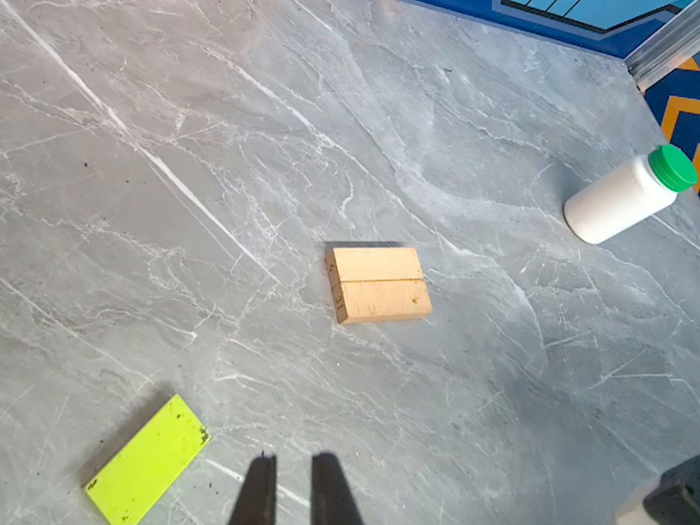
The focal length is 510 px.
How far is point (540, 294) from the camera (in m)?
0.46
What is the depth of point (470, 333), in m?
0.41
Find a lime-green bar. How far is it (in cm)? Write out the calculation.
Pixel: (148, 464)
Endpoints: (124, 441), (170, 487)
Apparent size = sqrt((170 - 124)^2 + (487 - 441)^2) = 65 px
Real size ≈ 3.2 cm
Depth = focal length * real size / apparent size = 510 * 3.2 / 65 = 25.1 cm
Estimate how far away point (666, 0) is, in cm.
72.3
